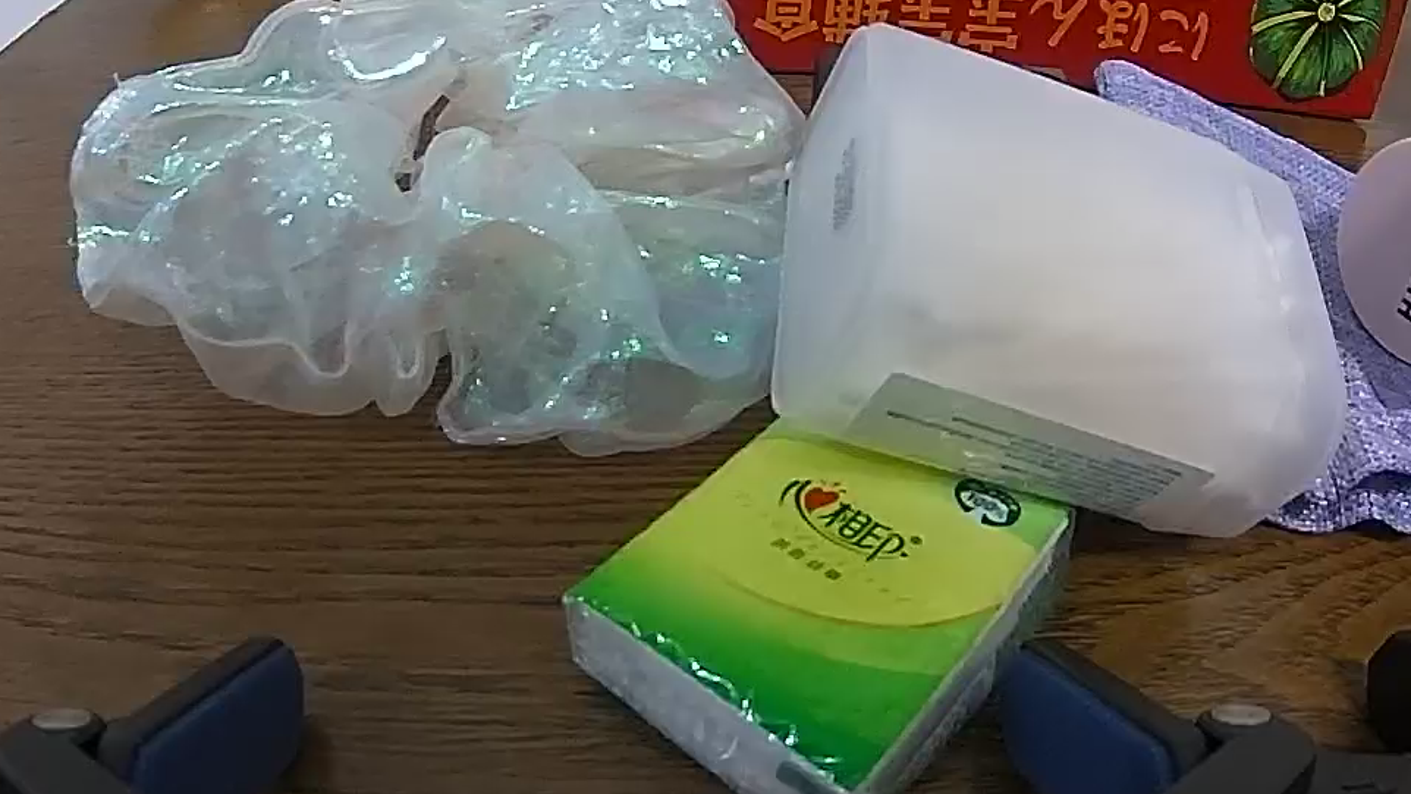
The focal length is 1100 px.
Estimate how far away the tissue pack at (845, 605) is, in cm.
16.2
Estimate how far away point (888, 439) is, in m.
0.157
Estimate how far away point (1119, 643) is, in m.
0.165
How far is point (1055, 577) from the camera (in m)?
0.166
